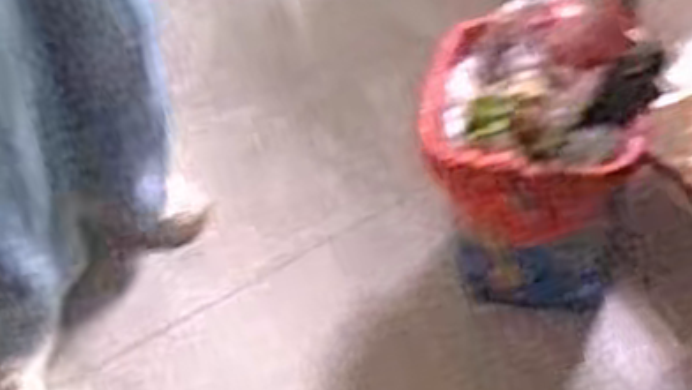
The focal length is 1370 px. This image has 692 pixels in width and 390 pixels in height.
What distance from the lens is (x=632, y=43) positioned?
164.8cm

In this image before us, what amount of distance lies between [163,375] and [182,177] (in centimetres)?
26.7

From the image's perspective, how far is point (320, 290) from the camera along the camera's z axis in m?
1.849

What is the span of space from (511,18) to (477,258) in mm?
301

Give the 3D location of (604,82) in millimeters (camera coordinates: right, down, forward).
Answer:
(311, -137, 1643)

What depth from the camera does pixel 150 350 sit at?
1766mm

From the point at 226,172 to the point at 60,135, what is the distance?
30.6 centimetres

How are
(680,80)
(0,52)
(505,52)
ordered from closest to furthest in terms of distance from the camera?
(0,52) → (505,52) → (680,80)

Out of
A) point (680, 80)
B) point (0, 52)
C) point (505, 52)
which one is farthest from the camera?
point (680, 80)

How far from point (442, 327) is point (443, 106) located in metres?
0.278

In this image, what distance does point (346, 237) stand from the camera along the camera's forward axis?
189.7 centimetres

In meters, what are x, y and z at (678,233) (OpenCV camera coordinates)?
(0.406, 0.047, 1.649)

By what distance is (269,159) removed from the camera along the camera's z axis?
76.68 inches

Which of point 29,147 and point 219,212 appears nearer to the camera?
point 29,147

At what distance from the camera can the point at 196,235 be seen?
184.4 cm

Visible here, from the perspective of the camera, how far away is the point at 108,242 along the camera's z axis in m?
1.738

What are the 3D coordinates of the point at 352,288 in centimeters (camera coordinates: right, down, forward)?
(0.9, 12.7, 186.1)

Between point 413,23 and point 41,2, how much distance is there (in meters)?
1.167

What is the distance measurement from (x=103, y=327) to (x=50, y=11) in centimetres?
43.9

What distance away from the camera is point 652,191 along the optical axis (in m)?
1.643

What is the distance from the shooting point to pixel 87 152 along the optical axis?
169.2cm

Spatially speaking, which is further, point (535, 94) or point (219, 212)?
point (219, 212)

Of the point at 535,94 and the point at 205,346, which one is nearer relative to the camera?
the point at 535,94
